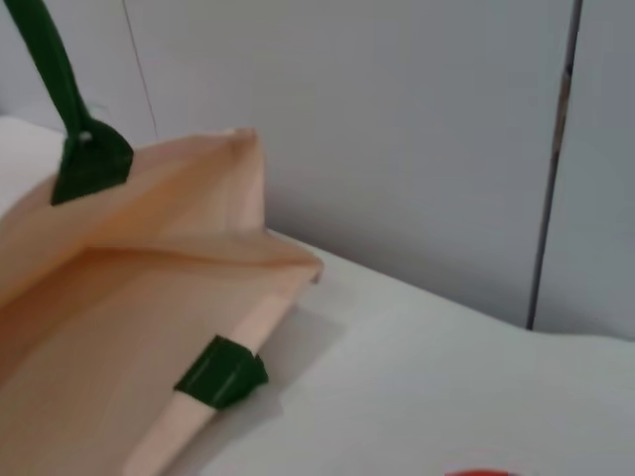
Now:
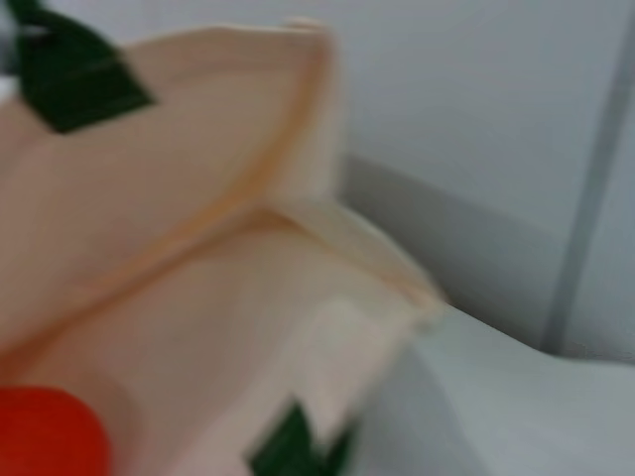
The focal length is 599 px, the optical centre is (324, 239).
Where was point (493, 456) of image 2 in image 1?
[481, 411]
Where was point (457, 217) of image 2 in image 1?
[434, 207]
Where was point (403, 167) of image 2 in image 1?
[383, 164]
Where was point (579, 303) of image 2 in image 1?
[548, 276]
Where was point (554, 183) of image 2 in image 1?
[520, 161]
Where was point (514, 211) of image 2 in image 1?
[486, 193]
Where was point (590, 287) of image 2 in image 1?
[556, 257]
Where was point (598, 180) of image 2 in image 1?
[559, 153]
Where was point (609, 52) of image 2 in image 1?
[563, 35]
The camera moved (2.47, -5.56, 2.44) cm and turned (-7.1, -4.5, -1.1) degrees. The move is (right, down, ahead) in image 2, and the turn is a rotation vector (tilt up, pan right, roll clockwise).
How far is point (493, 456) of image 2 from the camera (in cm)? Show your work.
In image 1: (481, 411)
Lens distortion: small
With the camera's turn undone = (481, 411) rotated by (7.1, 4.5, 1.1) degrees = (525, 339)
Shift in y = 339 - 456 = -117 px
Pixels from centre = 339 - 239 = 100 px
Depth = (focal length · move down - pixels from centre · move ahead) / shift = (599 · (-5.56) - 100 · 2.44) / (-117) = (-3330.44 - 244) / (-117) = -3574.44 / (-117) = 30.6 cm
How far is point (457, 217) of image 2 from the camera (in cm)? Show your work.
In image 1: (434, 207)
Lens distortion: small
With the camera's turn undone = (434, 207) rotated by (7.1, 4.5, 1.1) degrees = (487, 133)
Shift in y = 133 - 217 = -84 px
Pixels from centre = 133 - 239 = -106 px
Depth = (focal length · move down - pixels from centre · move ahead) / shift = (599 · (-5.56) - (-106) · 2.44) / (-84) = (-3330.44 - (-258.64)) / (-84) = -3071.8 / (-84) = 36.6 cm
